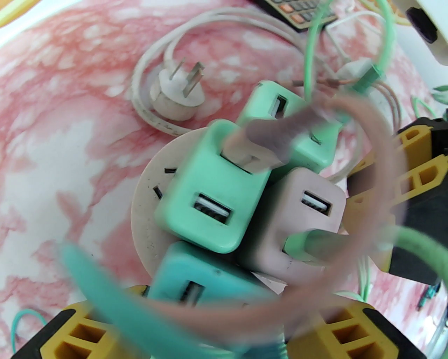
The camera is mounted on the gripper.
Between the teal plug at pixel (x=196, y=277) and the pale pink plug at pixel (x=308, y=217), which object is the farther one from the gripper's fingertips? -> The pale pink plug
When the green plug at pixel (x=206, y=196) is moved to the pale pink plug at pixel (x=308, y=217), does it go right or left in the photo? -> Right
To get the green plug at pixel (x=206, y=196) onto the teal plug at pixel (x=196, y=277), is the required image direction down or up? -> Down
